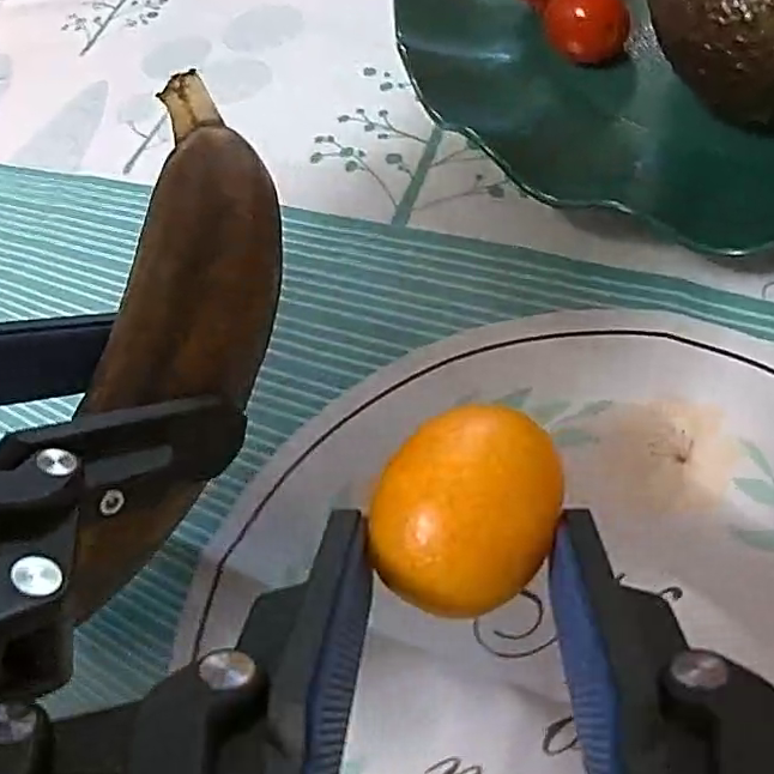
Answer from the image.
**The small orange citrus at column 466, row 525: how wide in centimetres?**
Around 3.0 centimeters

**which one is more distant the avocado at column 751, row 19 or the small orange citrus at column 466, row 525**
The avocado

